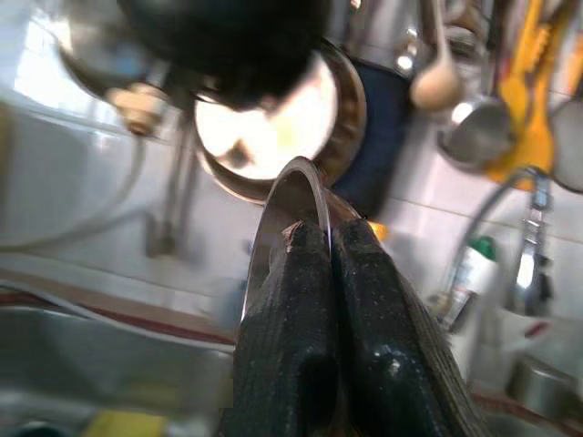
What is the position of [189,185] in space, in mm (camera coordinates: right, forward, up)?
(-171, 616, 47)

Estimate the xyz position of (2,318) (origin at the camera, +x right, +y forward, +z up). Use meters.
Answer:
(-0.406, 0.513, -0.148)

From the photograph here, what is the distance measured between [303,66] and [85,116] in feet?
1.245

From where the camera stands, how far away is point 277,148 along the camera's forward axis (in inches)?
21.27

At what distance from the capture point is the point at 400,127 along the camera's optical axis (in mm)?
570

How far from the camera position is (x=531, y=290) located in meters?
0.435

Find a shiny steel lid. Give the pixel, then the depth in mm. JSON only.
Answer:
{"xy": [294, 186], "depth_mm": 182}

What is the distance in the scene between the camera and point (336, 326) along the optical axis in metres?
0.062

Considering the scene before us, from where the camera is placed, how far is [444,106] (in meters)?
0.552

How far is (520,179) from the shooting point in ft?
1.649

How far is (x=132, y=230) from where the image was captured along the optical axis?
618 millimetres

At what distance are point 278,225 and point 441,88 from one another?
1.463 feet

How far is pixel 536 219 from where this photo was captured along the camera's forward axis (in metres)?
0.445

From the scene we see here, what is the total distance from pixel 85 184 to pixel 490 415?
74.9 cm

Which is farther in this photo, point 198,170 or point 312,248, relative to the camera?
point 198,170

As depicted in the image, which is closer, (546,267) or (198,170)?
(546,267)

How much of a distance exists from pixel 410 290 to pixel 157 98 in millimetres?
414

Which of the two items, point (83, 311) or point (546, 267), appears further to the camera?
point (83, 311)
